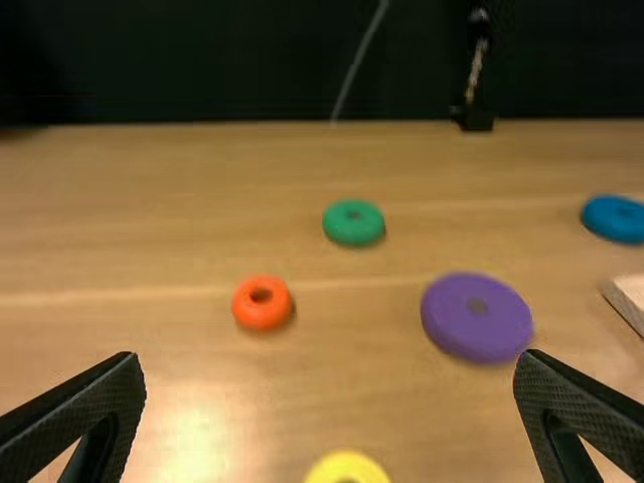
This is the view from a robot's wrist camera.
Prompt: Taking depth into account, what's the distance between the spot at pixel (29,393) and the spot at pixel (385,106)? Give it in cm. No need to be exact.
Response: 56 cm

Prompt: Taking depth into account, what's the distance between the spot at pixel (579,62) and the spot at pixel (578,37)? Give it in cm. No need to be exact.
Response: 4 cm

Prompt: Taking depth into account, what's the distance between the spot at pixel (221,265) and the spot at pixel (192,59)? Give it in cm. No need to be exact.
Response: 37 cm

Prompt: Give me the depth of the spot at pixel (29,393). Give it in cm. No need to be exact.
Response: 24 cm

Prompt: Tell me the distance from the viewpoint to the spot at pixel (221,265). Give it in cm. No need to be exact.
Response: 34 cm

Prompt: The spot at pixel (385,106) is how far from the camera? Give it in cm. No need to be exact.
Response: 62 cm

